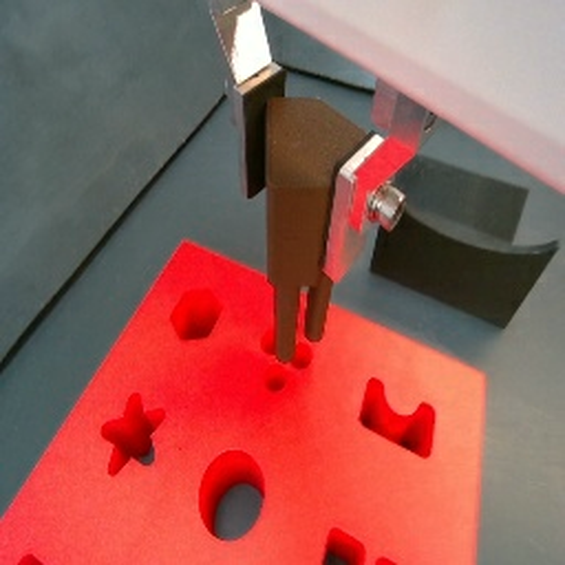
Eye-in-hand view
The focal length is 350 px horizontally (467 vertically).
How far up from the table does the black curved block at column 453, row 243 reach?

Approximately 6 centimeters

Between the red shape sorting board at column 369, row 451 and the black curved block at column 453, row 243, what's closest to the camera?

The red shape sorting board

